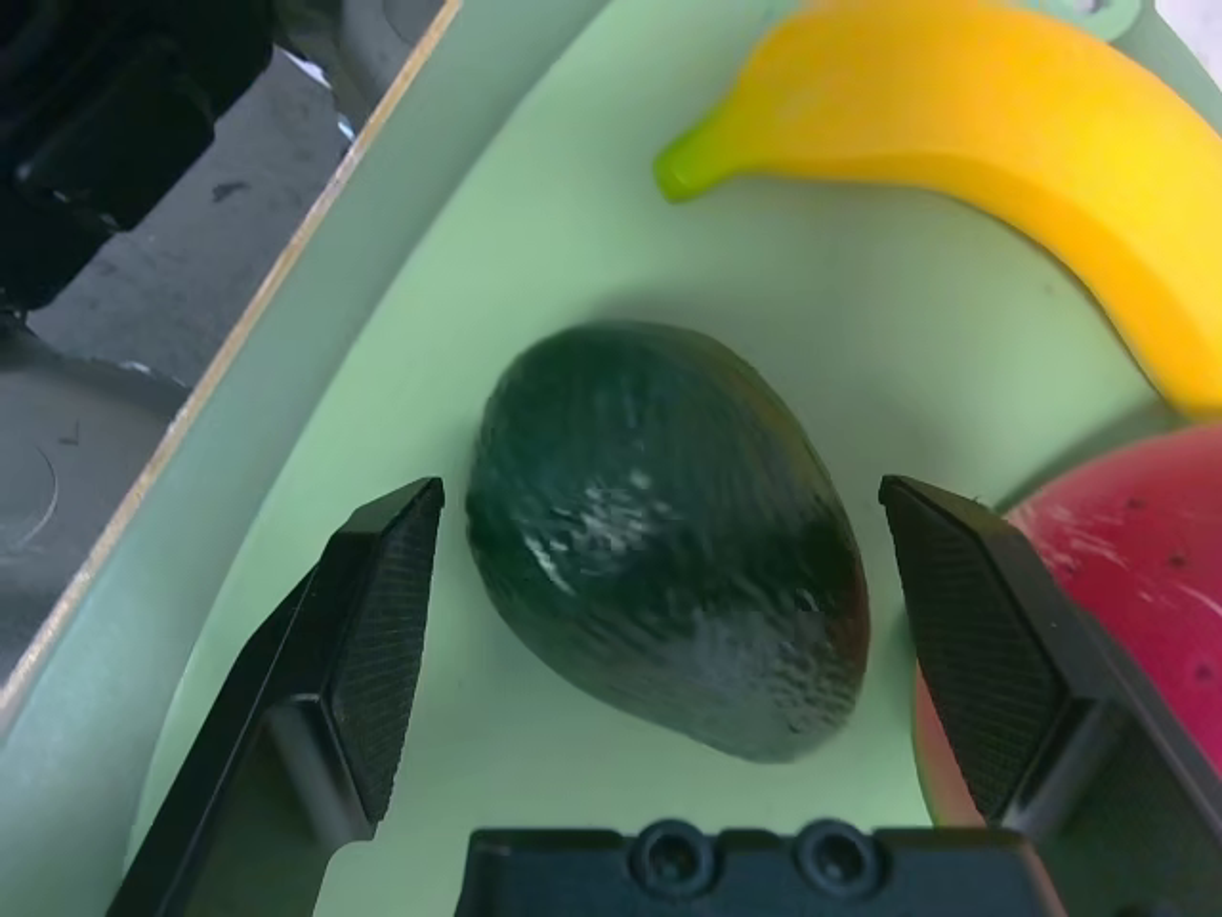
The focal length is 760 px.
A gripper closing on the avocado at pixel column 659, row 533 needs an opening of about 70 millimetres.
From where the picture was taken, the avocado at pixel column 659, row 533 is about 109 millimetres away.
